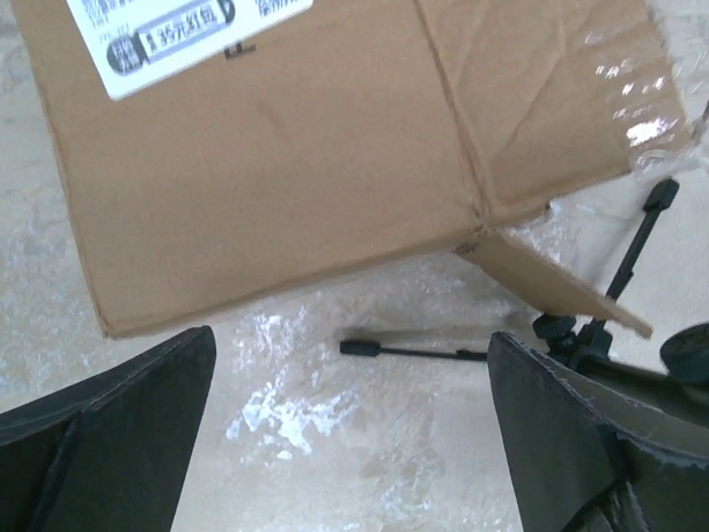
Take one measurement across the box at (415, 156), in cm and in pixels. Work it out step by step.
Actual span ≈ 18.6 cm
Edges: (56, 156), (634, 156)
Span in the image = 634 - 56 = 578 px
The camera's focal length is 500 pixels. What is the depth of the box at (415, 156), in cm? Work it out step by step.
Distance = focal length * actual span / span in the image = 500 * 18.6 / 578 = 16.1 cm
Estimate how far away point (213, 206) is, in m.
0.162
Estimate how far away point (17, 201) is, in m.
0.291
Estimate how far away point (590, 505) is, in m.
0.080
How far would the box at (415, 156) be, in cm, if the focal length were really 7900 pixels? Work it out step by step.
Distance = focal length * actual span / span in the image = 7900 * 18.6 / 578 = 254.2 cm
